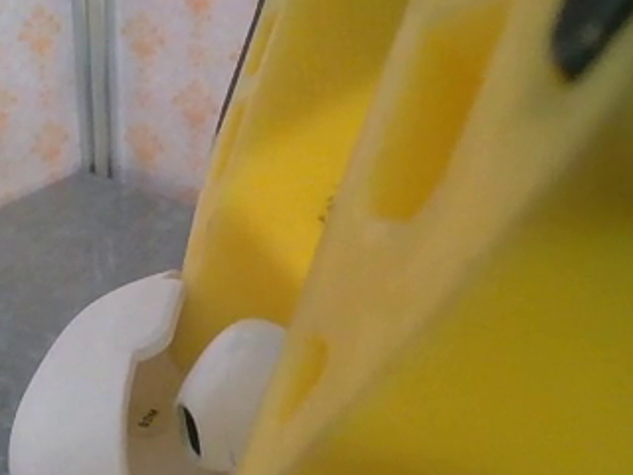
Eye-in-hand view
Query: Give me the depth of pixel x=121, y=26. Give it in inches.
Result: Close to 34 inches.
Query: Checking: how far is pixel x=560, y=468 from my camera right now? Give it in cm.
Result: It's 3 centimetres away.
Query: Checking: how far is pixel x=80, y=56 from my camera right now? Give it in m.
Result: It's roughly 0.88 metres from the lens.
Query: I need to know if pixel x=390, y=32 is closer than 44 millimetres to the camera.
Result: No
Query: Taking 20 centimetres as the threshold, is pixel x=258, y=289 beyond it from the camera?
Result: No
